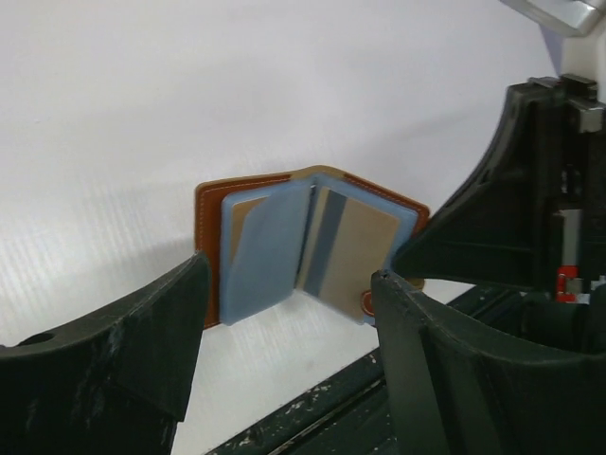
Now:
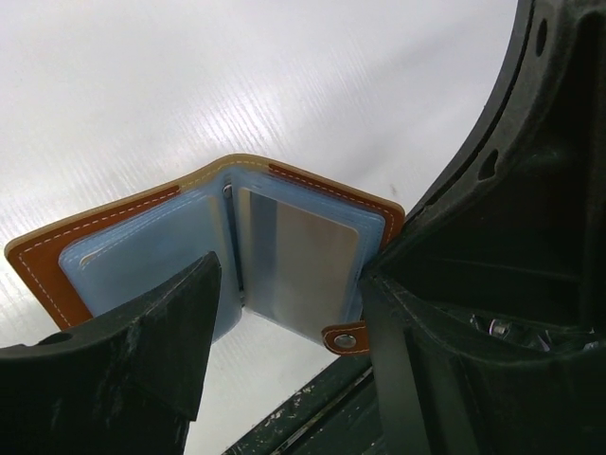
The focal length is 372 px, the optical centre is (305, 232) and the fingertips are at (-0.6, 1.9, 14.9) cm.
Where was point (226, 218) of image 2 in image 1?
[307, 208]
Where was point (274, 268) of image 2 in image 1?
[331, 250]
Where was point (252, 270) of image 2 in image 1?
[312, 253]
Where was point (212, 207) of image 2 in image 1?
[303, 196]
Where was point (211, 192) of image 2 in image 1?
[305, 186]
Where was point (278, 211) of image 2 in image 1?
[346, 204]
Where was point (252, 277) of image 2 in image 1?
[311, 259]
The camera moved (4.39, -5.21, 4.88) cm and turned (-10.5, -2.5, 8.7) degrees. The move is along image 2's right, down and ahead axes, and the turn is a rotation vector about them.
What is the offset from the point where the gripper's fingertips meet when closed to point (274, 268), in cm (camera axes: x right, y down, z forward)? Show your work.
In image 1: (331, 250)
Lens distortion: small
Without the rotation = (331, 250) rotated by (10.5, 2.5, -8.7) degrees = (345, 176)
Disparity in y = 176 - 268 = -92 px
Pixels from centre = 176 - 232 = -56 px
Depth = (focal length · move down - pixels from centre · move ahead) / disparity = (372 · (-5.21) - (-56) · 4.88) / (-92) = (-1938.12 - (-273.28)) / (-92) = -1664.84 / (-92) = 18.1 cm
Right of the camera = (x - centre x) · depth / focal length = (274 - 305) · 18.1 / 372 = -1.5 cm
Down from the camera = (y - centre y) · depth / focal length = (268 - 232) · 18.1 / 372 = 1.8 cm
Offset = (right, down, depth) - fingertips = (-1.5, 1.8, 18.1) - (-0.6, 1.9, 14.9) = (-0.9, -0.1, 3.2) cm
Is that point where the fingertips would close? no
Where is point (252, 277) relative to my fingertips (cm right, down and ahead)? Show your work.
In image 1: (311, 259)
Lens distortion: small
Without the rotation = (311, 259) rotated by (10.5, 2.5, -8.7) degrees = (326, 188)
Disparity in y = 188 - 277 = -89 px
Pixels from centre = 188 - 232 = -44 px
Depth = (focal length · move down - pixels from centre · move ahead) / disparity = (372 · (-5.21) - (-44) · 4.88) / (-89) = (-1938.12 - (-214.72)) / (-89) = -1723.4 / (-89) = 19.4 cm
Right of the camera = (x - centre x) · depth / focal length = (252 - 305) · 19.4 / 372 = -2.8 cm
Down from the camera = (y - centre y) · depth / focal length = (277 - 232) · 19.4 / 372 = 2.3 cm
Offset = (right, down, depth) - fingertips = (-2.8, 2.3, 19.4) - (-0.6, 1.9, 14.9) = (-2.2, 0.4, 4.5) cm
Is that point where the fingertips would close? no
